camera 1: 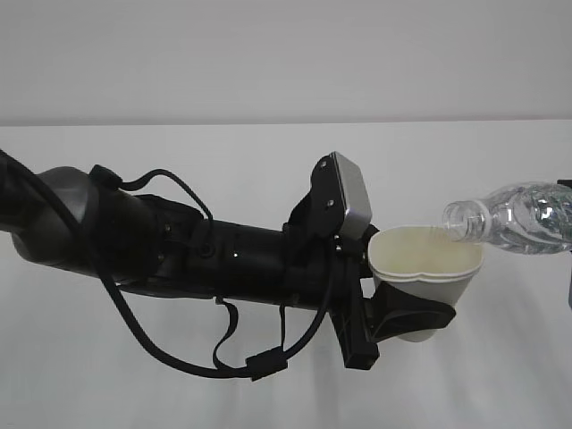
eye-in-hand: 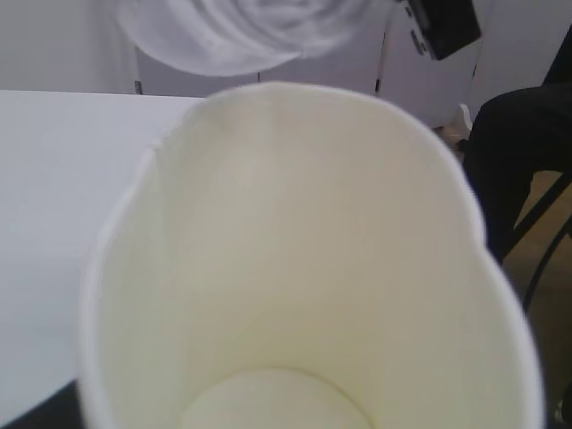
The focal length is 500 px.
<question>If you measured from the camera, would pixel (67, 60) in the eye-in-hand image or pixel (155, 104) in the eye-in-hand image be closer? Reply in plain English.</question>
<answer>Out of pixel (67, 60) in the eye-in-hand image and pixel (155, 104) in the eye-in-hand image, closest to the camera is pixel (155, 104) in the eye-in-hand image.</answer>
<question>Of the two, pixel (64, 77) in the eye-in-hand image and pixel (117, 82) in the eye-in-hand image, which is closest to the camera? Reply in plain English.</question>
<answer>Of pixel (64, 77) in the eye-in-hand image and pixel (117, 82) in the eye-in-hand image, the camera is closer to pixel (64, 77) in the eye-in-hand image.</answer>
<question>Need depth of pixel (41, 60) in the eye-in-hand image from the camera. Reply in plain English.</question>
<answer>The depth of pixel (41, 60) in the eye-in-hand image is 99.9 centimetres.</answer>
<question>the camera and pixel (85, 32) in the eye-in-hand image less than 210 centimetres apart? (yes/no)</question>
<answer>yes</answer>
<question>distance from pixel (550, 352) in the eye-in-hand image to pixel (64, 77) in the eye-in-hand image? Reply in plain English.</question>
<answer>Taking depth into account, pixel (550, 352) in the eye-in-hand image and pixel (64, 77) in the eye-in-hand image are 128.8 centimetres apart.</answer>
